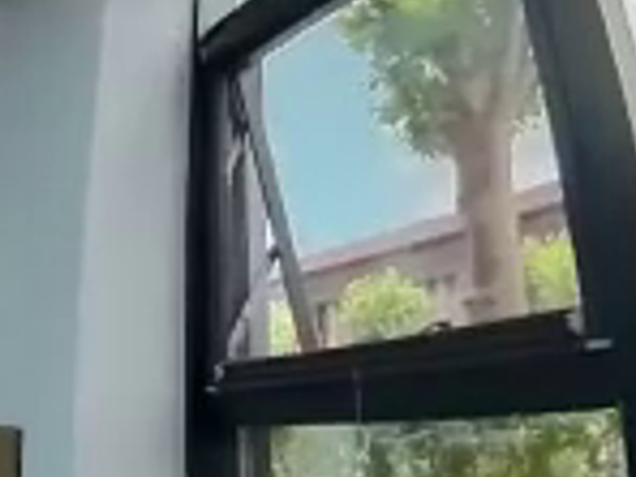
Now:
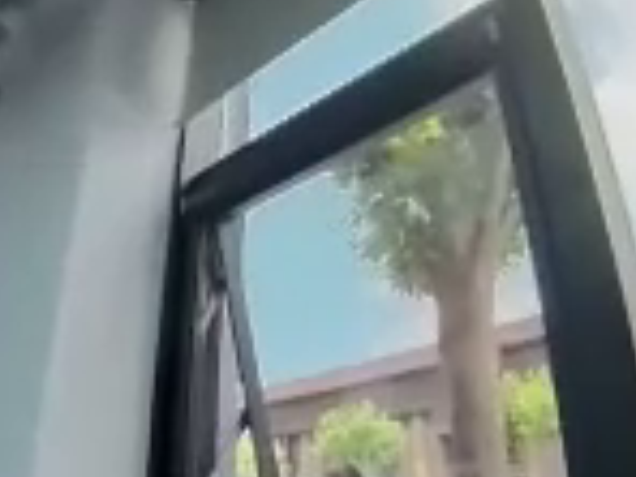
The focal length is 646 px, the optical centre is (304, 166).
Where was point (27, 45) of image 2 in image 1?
out of view
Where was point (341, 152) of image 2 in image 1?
out of view
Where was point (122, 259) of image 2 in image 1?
[147, 108]
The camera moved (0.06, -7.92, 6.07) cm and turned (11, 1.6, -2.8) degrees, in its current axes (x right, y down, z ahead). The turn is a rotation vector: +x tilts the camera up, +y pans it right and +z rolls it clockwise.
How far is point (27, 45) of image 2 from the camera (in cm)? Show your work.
Match in image 1: out of view, so can't triangulate
Depth by eye ~ 222.0 cm
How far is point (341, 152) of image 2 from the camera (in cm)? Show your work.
Match in image 1: out of view, so can't triangulate
Depth by eye ~ 126.8 cm
